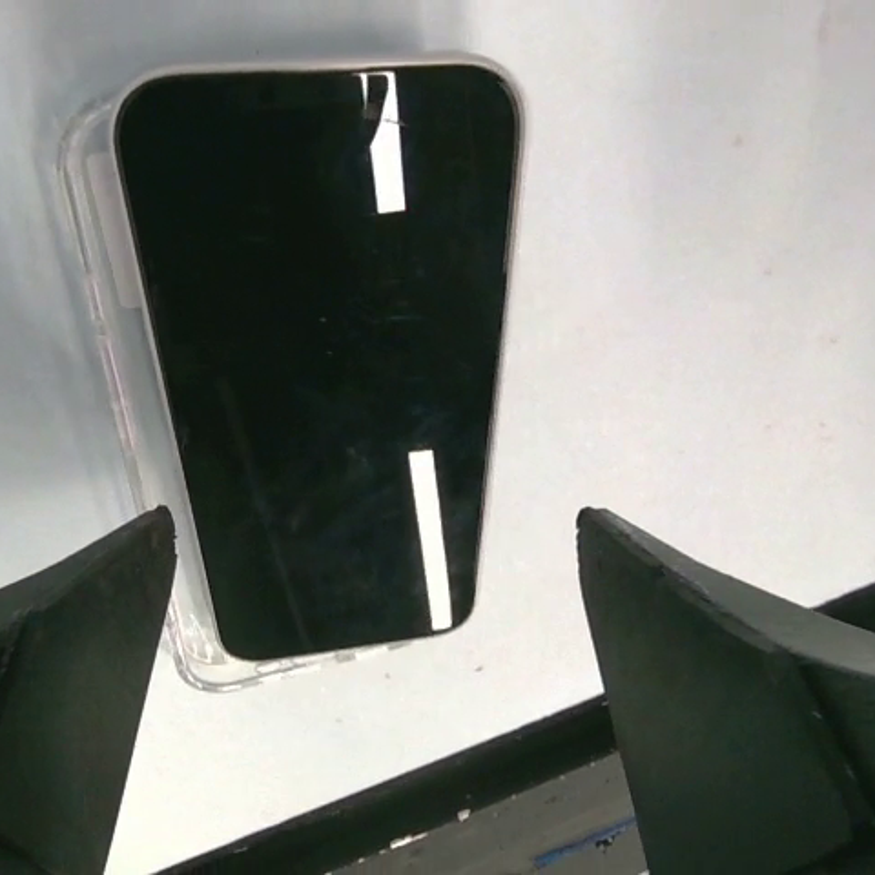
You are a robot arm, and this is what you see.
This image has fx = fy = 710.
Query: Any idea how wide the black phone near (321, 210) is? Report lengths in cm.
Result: 6.9 cm
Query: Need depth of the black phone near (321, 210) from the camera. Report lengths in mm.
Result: 128 mm
